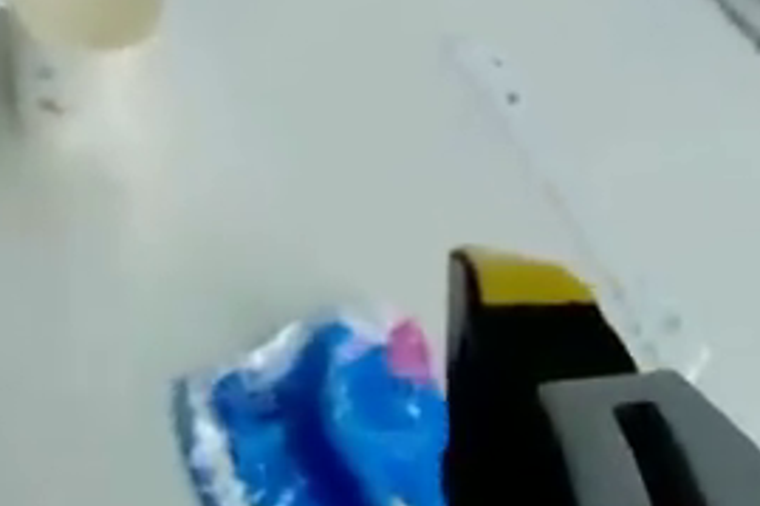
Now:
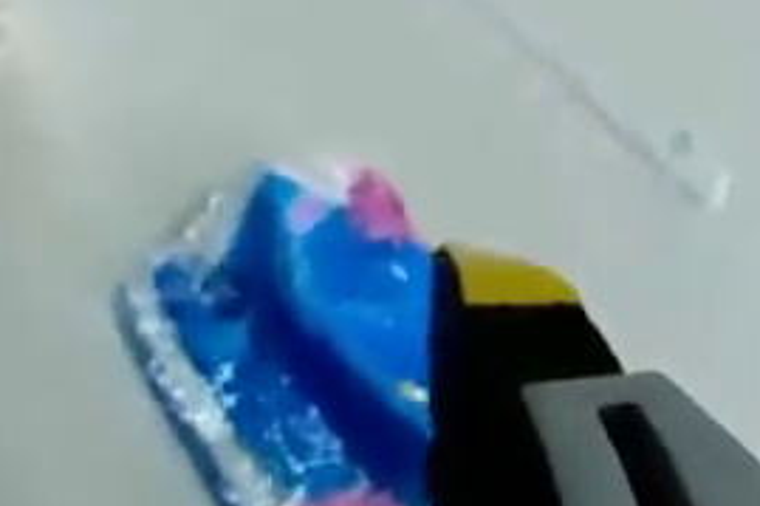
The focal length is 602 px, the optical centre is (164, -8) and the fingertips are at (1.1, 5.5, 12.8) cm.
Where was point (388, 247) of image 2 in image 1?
[410, 387]
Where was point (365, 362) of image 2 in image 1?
[378, 482]
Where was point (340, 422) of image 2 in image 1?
out of view
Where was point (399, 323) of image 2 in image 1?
[408, 455]
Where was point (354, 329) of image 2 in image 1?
[375, 456]
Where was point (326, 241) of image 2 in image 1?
[364, 377]
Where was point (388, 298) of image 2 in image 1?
[406, 429]
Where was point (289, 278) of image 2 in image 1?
[331, 410]
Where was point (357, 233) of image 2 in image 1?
[389, 371]
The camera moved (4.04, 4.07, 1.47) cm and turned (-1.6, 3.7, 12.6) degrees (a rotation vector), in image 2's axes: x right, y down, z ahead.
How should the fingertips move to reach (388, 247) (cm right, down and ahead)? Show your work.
Match in image 1: (410, 387)
Lens distortion: too large to triangulate
Estimated depth: about 17.9 cm
Right of the camera: about 7.5 cm
Down from the camera: about 8.5 cm
Offset = (right, down, depth) - fingertips = (7.5, 8.5, 17.9) - (1.1, 5.5, 12.8) = (6.4, 3.0, 5.1) cm
Between the fingers? no
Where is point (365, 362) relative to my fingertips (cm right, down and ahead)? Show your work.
Match in image 1: (378, 482)
Lens distortion: too large to triangulate
Estimated depth: about 14.0 cm
Right of the camera: about 5.7 cm
Down from the camera: about 10.5 cm
Offset = (right, down, depth) - fingertips = (5.7, 10.5, 14.0) - (1.1, 5.5, 12.8) = (4.6, 5.0, 1.2) cm
Between the fingers? no
